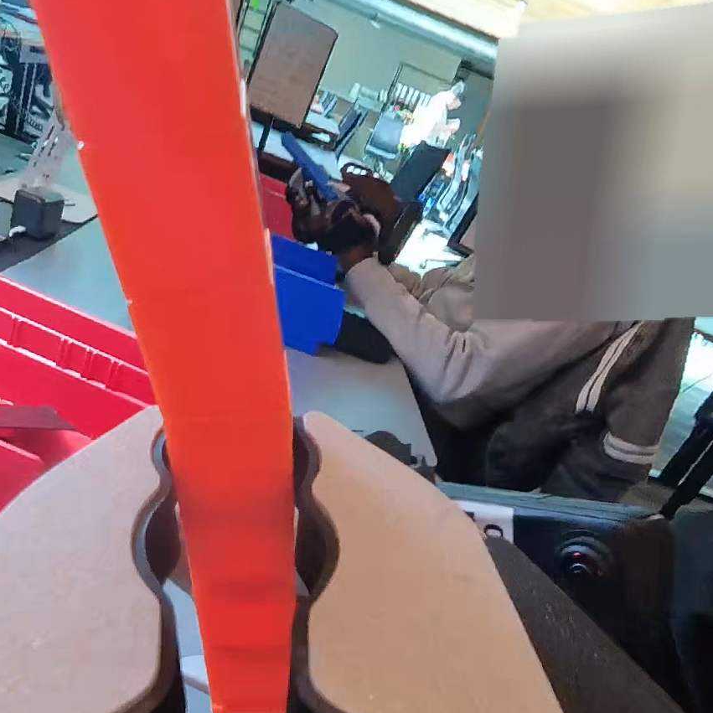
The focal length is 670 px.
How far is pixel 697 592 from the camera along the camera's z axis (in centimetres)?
43.7

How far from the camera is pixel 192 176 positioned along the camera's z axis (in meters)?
0.086

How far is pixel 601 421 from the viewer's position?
3.759ft

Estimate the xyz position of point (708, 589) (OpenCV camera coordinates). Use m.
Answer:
(0.207, 0.146, 0.434)

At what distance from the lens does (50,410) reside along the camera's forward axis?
52.3cm

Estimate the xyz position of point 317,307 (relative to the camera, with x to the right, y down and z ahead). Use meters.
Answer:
(-0.062, -0.057, 0.954)

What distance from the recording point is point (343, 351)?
1054 millimetres

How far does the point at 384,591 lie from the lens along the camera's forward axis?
8.3cm

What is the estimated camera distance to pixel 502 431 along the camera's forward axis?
1.201 meters

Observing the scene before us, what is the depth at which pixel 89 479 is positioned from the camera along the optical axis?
9.7 centimetres

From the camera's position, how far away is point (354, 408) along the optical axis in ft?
2.825
